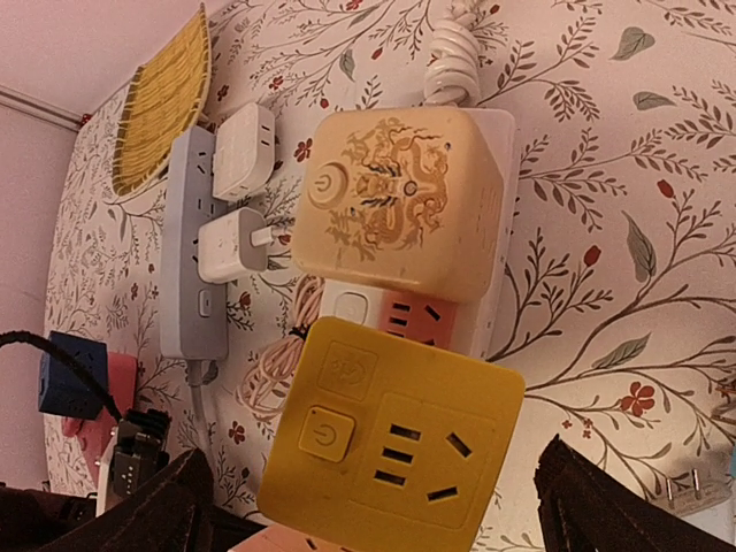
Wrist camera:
<question>Which of the spot at (681, 446) or the spot at (74, 37) is the shorter distance from the camera?</question>
<answer>The spot at (681, 446).</answer>
<question>Estimate how far from the lens the spot at (398, 393) is.</question>
<answer>Approx. 9.6 centimetres.</answer>
<question>How far into the scene is the spot at (551, 30), counting from the camera?</question>
<answer>Approx. 18.0 centimetres.</answer>
<question>Of the spot at (667, 158) and the spot at (447, 160), which sits deeper in the scene?</question>
<answer>The spot at (667, 158).</answer>
<question>At what distance from the camera does the spot at (71, 311) appear?</question>
<answer>Approx. 44.7 centimetres.</answer>
